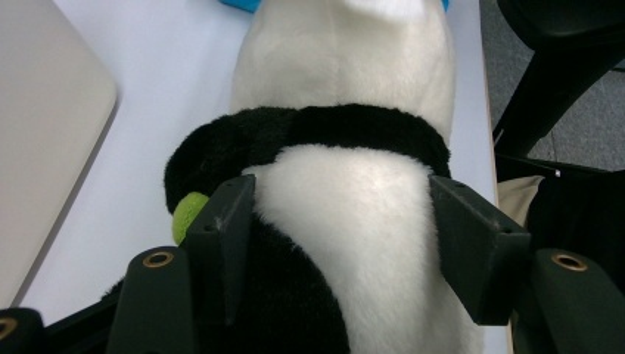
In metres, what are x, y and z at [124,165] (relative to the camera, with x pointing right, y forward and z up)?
(-0.147, 0.249, 0.009)

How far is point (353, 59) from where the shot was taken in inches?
4.87

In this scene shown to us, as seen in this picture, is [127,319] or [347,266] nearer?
[127,319]

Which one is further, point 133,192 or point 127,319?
point 133,192

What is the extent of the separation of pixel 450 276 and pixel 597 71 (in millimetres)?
404

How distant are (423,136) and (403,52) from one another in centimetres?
4.4

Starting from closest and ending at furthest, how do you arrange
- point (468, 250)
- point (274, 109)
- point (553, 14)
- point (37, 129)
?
1. point (468, 250)
2. point (274, 109)
3. point (37, 129)
4. point (553, 14)

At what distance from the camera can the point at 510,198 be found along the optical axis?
35.6cm

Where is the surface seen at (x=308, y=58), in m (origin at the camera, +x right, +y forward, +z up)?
(-0.001, 0.126, 0.047)

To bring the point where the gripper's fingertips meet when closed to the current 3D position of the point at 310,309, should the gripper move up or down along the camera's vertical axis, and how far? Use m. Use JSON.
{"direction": "down", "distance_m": 0.023}

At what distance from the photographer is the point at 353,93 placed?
123 mm

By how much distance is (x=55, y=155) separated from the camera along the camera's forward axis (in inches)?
8.37

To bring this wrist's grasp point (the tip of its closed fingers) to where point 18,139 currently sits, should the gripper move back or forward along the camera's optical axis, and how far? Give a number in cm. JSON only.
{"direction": "forward", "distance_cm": 7.2}

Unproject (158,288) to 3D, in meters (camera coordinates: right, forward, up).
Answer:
(-0.027, 0.056, -0.019)

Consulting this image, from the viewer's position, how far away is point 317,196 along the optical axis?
0.085 m

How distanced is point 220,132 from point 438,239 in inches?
2.76

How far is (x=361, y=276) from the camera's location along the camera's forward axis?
0.076 metres

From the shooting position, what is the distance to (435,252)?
8.6cm

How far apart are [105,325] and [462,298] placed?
7.7 cm

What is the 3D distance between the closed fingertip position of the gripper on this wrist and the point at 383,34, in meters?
0.066

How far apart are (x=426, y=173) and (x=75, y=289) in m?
0.240

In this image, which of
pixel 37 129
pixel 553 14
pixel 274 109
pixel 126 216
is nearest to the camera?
pixel 274 109

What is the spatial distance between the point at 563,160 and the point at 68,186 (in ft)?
3.973

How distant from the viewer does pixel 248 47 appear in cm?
14.1

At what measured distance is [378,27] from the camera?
0.122 m

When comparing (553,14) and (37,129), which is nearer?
(37,129)

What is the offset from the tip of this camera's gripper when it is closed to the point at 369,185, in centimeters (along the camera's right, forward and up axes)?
(0.6, -2.6, 0.5)
